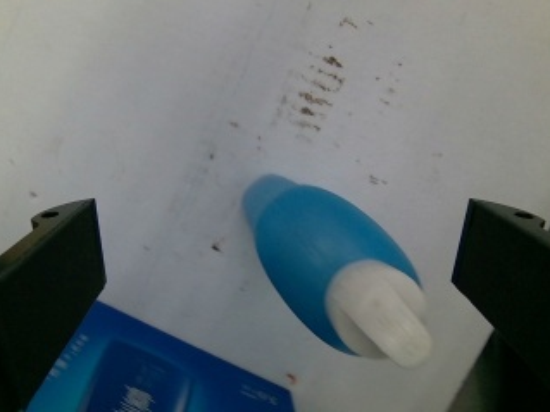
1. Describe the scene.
A blue, rounded plastic object with a white end sits on a white surface marked with brown smudges and specks. A dark blue printed item lies at the lower left, and two black gripper fingers are visible at the left and right edges.
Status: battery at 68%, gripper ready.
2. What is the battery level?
The battery is at 68%.
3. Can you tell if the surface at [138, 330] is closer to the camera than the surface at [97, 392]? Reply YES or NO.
NO
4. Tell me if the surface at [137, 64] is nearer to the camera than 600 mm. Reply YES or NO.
YES
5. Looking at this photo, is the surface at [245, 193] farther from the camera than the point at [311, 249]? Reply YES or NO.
YES
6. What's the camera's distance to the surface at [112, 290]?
about 304 mm
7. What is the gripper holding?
The gripper isn't holding anything; its jaws are open.
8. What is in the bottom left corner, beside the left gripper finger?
It is a flat, dark blue printed item that looks like packaging or a box.
